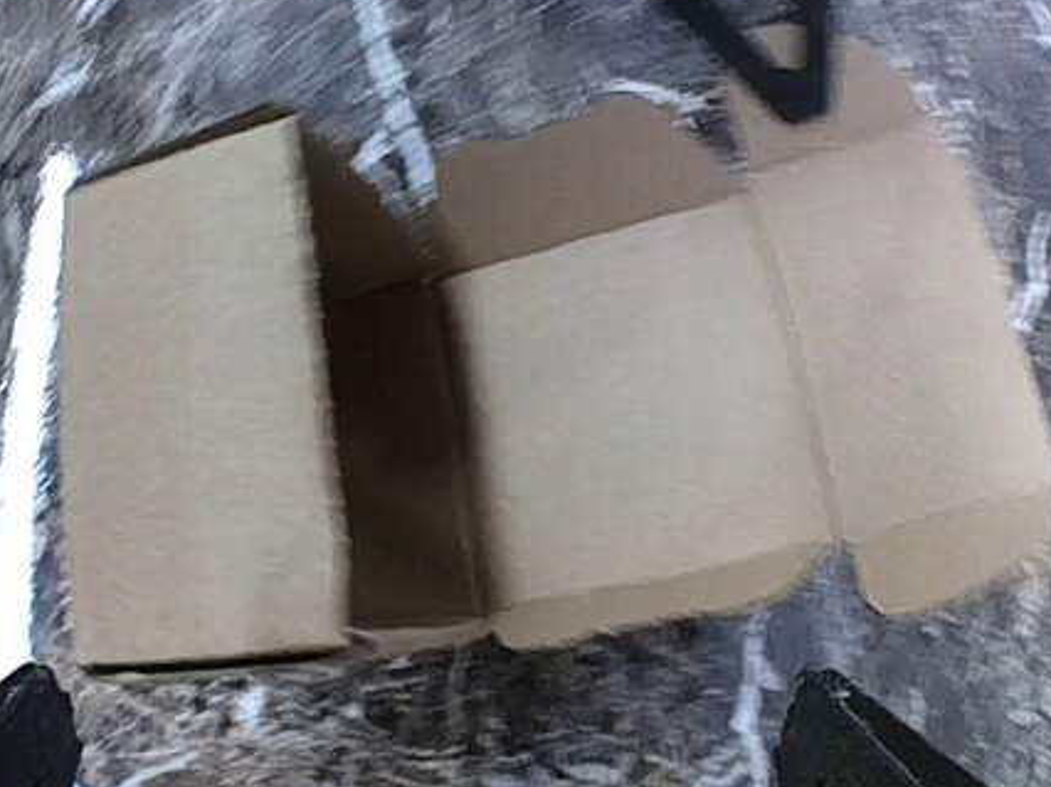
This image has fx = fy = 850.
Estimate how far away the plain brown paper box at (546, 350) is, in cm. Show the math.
Real span: about 13.5 cm
Endpoints: (527, 138), (573, 637)
Span in pixels = sqrt((573 - 527)^2 + (637 - 138)^2) = 501 px
Depth = focal length * real span / span in pixels = 850 * 13.5 / 501 = 22.9 cm
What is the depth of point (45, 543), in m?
0.239
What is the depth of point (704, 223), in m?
0.229
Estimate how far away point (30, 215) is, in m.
0.278
